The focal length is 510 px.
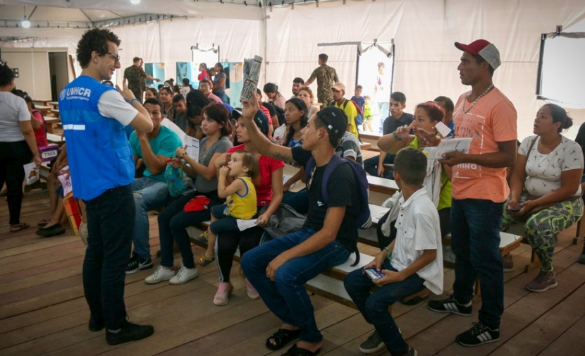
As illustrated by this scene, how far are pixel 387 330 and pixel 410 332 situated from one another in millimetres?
604

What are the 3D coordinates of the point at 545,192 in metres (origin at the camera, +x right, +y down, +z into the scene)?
(1.89, 0.11, 3.87)

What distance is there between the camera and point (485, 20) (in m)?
8.13

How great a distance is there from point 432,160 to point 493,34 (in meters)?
5.94

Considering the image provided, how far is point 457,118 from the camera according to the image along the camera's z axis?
287cm

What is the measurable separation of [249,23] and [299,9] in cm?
188

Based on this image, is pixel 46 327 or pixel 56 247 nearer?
pixel 46 327

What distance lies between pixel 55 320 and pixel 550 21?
292 inches

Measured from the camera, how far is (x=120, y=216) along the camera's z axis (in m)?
2.69

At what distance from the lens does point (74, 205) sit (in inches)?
184

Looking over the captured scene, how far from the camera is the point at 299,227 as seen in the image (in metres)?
3.10

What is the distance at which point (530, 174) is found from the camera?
3.98 metres

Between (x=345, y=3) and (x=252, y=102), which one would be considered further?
(x=345, y=3)

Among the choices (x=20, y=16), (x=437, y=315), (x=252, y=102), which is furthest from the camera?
(x=20, y=16)

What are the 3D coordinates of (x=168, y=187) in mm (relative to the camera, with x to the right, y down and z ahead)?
(-961, 71, 3978)

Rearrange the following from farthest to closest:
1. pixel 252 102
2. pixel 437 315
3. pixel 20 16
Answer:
1. pixel 20 16
2. pixel 437 315
3. pixel 252 102

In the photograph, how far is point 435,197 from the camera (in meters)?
3.21

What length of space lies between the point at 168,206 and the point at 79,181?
3.98ft

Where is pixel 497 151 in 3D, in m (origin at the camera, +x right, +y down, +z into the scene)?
(1.06, -0.13, 2.67)

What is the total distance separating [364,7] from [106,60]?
8.11 m

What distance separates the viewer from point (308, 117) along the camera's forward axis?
19.4 ft

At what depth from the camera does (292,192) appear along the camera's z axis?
4.38 meters
